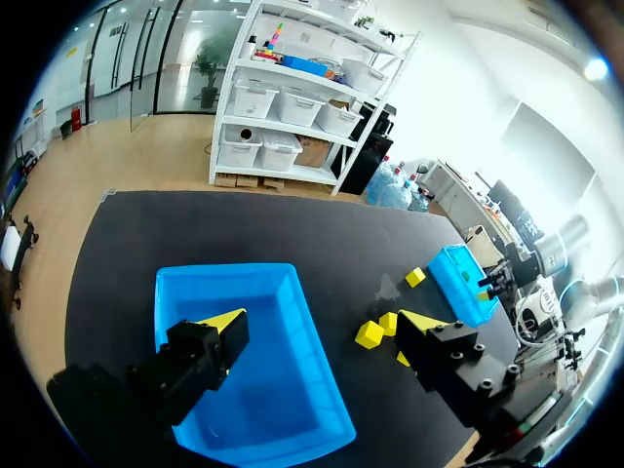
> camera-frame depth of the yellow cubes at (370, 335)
27.2 centimetres
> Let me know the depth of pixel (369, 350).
28.5 centimetres
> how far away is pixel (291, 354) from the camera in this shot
23.9 centimetres
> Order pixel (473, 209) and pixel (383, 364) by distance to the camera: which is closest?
pixel (383, 364)
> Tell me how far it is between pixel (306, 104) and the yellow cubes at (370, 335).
138.8 centimetres
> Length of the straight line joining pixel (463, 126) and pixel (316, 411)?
359.8 centimetres
